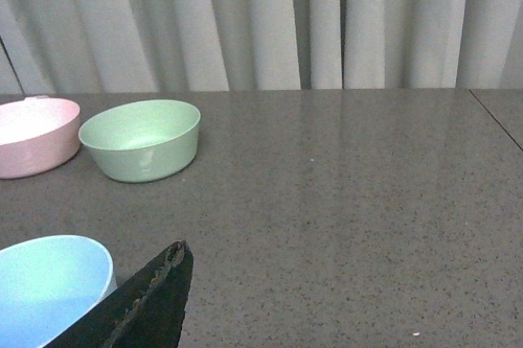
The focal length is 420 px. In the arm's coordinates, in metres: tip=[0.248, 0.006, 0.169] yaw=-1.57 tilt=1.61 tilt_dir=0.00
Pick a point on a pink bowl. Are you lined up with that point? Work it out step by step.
Pink bowl: pixel (40, 136)
Spot straight below the gripper: below the picture
Offset right in the picture ~ -0.279 m
Offset up in the picture ~ 0.287 m
Picture right, in the arm's axes = (cos(yaw), sin(yaw)) = (cos(-1.57), sin(-1.57)) = (0.001, -1.000)
Picture up, in the arm's axes = (-sin(yaw), cos(yaw)) = (1.000, 0.001)
Move = offset right * picture right + offset up * picture up = -0.279 * (0.001, -1.000) + 0.287 * (1.000, 0.001) = (0.287, 0.279) m
Goal = tip + move = (0.248, 0.006) + (0.287, 0.279) = (0.535, 0.285) m
Length of the move = sqrt(0.287**2 + 0.279**2) = 0.400 m
Lined up (within 0.02 m)? 0.400 >= 0.02, so no
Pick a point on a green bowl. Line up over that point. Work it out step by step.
Green bowl: pixel (163, 146)
Spot straight below the gripper: below the picture
Offset right in the picture ~ -0.153 m
Offset up in the picture ~ 0.270 m
Picture right, in the arm's axes = (cos(yaw), sin(yaw)) = (cos(-1.57), sin(-1.57)) = (0.001, -1.000)
Picture up, in the arm's axes = (-sin(yaw), cos(yaw)) = (1.000, 0.001)
Move = offset right * picture right + offset up * picture up = -0.153 * (0.001, -1.000) + 0.270 * (1.000, 0.001) = (0.270, 0.153) m
Goal = tip + move = (0.248, 0.006) + (0.270, 0.153) = (0.518, 0.159) m
Length of the move = sqrt(0.270**2 + 0.153**2) = 0.310 m
Lined up to begin with (within 0.02 m)? 0.310 >= 0.02, so no
